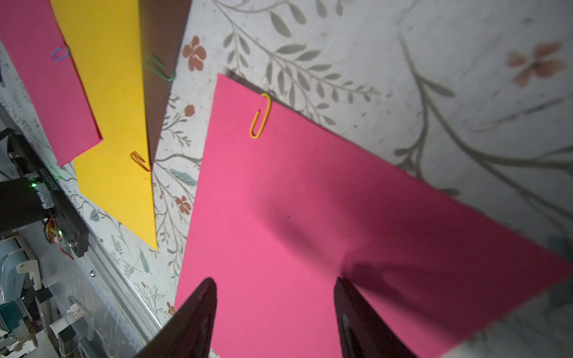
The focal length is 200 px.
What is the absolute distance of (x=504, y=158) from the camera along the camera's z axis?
0.205 ft

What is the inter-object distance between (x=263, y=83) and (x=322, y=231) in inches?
2.86

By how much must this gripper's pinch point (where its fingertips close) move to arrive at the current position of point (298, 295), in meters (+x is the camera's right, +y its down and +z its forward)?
(0.012, 0.016, 0.023)

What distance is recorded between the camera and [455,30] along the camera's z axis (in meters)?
0.06

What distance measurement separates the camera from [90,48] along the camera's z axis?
0.15 metres

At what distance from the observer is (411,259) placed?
0.274ft

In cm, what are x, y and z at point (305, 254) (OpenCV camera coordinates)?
(1.5, 4.0, 10.9)

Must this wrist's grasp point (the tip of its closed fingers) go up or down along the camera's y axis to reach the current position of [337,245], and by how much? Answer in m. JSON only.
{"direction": "up", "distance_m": 0.019}

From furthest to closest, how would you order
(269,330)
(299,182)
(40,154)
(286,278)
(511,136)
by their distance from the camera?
(40,154) → (269,330) → (286,278) → (299,182) → (511,136)

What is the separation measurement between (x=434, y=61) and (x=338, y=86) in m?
0.03

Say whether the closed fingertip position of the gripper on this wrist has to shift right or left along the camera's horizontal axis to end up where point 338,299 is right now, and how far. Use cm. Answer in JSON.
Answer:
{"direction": "right", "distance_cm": 2.7}

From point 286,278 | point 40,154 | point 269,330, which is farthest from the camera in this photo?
point 40,154

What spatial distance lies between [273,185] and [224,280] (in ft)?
0.29

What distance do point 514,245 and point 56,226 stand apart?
46.0cm

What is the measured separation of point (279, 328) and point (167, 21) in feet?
0.62

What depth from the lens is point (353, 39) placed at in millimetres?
73

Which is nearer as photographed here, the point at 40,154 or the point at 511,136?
the point at 511,136

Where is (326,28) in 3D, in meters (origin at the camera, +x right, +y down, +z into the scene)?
(0.019, -0.052, 0.076)

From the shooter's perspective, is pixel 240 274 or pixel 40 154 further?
pixel 40 154

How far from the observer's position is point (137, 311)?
0.860 feet

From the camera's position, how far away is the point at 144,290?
232 mm

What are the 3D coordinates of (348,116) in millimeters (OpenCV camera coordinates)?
(29, -22, 81)

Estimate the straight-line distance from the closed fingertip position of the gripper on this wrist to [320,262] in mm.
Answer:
26

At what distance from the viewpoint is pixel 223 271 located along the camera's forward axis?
14.8 cm

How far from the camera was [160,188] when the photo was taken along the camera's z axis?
0.16 metres

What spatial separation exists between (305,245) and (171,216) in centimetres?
11.5

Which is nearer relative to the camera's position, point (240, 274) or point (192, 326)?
point (192, 326)
